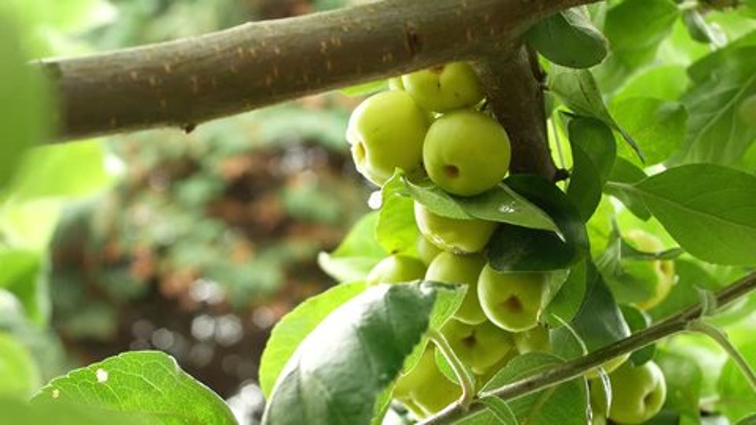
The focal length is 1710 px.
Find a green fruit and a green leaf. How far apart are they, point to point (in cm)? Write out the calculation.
Green fruit: pixel (386, 136), depth ≈ 67.8 cm
Green leaf: pixel (482, 205), depth ≈ 66.2 cm
Difference in the image plane ≈ 4.6 cm
Depth difference = 67.8 - 66.2 = 1.6 cm
Total distance = sqrt(difference in the image plane^2 + depth difference^2) = sqrt(4.6^2 + 1.6^2) = 4.9 cm
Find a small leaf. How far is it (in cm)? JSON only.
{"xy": [300, 329], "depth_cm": 76.1}
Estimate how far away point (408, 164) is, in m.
0.691
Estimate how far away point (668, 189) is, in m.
0.734
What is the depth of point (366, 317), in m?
0.579
